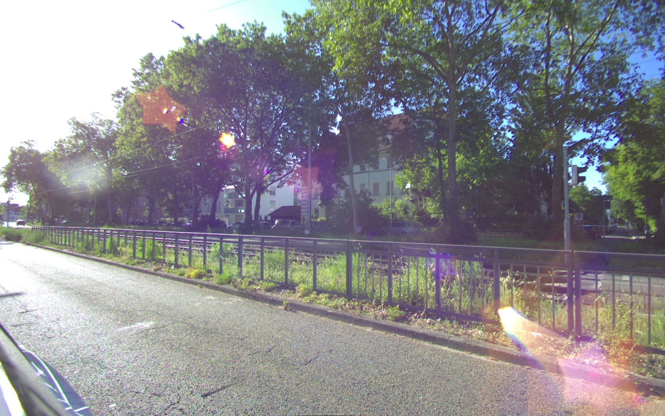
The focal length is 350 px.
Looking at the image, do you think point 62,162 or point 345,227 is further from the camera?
point 62,162

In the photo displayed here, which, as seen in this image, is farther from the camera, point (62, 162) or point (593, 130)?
point (62, 162)

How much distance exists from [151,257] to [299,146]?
29405 millimetres

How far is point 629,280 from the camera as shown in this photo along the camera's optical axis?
784 cm

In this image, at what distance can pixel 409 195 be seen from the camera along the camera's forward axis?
43850 mm

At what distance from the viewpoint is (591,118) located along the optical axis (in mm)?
20412

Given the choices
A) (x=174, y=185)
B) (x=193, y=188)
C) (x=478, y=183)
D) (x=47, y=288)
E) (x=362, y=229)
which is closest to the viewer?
(x=47, y=288)

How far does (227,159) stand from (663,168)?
45.3 m

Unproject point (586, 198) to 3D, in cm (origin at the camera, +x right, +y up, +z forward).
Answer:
(5798, 175, 7741)

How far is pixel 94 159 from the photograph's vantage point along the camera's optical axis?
2368 inches

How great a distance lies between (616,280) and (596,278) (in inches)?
16.3

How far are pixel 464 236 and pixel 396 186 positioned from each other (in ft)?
86.5

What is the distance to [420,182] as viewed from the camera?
144ft

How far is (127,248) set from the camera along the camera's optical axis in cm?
1311

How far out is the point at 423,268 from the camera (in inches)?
426

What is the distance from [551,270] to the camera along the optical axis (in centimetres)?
988

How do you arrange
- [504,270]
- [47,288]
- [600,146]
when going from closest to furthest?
[47,288] < [504,270] < [600,146]

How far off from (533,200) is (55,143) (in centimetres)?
6871

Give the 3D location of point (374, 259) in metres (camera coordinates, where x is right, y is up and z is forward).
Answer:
(1.84, -2.02, 13.52)

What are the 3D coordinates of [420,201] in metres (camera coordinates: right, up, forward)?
(11.82, 0.65, 43.81)

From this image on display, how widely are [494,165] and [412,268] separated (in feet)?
90.4

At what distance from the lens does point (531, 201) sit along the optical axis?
38473 millimetres
